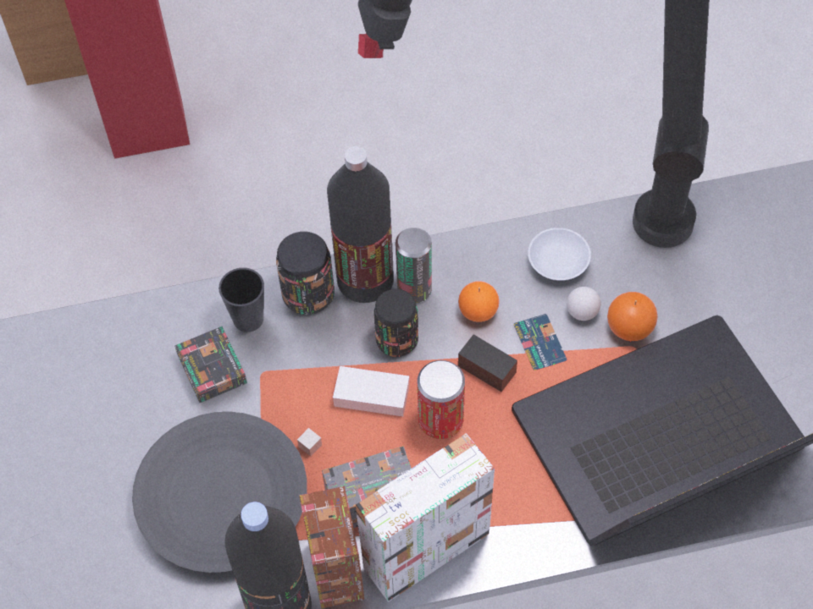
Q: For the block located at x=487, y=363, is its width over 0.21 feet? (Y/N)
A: N
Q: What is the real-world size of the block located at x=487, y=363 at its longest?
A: 0.3 feet
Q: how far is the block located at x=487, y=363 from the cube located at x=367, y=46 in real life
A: 1.6 feet
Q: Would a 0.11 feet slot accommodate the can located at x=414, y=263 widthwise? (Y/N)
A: N
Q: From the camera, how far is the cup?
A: 7.1 feet
